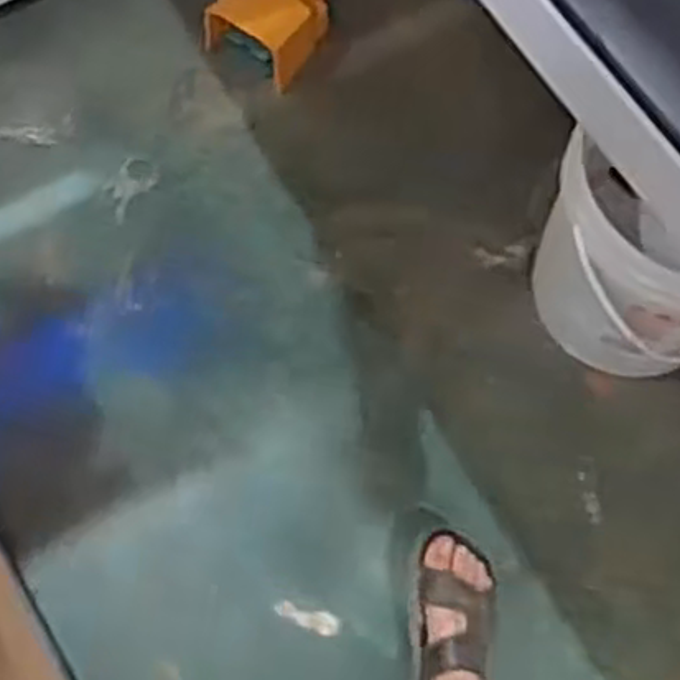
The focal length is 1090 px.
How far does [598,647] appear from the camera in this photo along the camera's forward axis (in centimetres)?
140.4

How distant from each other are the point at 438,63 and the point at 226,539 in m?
0.725

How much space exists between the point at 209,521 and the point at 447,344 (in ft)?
1.350

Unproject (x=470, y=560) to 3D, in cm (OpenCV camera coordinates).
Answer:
(14.8, 24.8, 132.1)

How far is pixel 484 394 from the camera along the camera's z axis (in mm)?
1552

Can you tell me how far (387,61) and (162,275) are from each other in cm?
46.4

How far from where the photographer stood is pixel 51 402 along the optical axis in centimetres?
148.7

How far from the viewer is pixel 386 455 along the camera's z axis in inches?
57.04

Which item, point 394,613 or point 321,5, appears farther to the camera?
point 321,5

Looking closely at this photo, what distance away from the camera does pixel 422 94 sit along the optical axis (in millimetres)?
1567

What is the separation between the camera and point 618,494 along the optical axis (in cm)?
146.3

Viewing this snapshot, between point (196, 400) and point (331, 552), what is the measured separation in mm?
263

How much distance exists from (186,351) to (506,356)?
1.449 ft

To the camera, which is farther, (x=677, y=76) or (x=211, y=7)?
(x=211, y=7)

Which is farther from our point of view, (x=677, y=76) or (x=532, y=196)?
(x=532, y=196)

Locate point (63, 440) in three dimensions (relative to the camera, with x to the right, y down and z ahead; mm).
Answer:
(-371, 131, 1472)

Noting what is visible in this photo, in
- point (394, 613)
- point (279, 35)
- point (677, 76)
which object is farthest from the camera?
point (279, 35)

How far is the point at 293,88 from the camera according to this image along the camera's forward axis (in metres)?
1.654

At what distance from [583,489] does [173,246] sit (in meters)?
0.645

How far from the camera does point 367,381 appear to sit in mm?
1462

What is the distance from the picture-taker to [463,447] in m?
1.557

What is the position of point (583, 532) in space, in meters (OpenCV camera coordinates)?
(0.309, 0.239, 1.467)

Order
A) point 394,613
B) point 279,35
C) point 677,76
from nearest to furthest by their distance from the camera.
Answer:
point 677,76
point 394,613
point 279,35
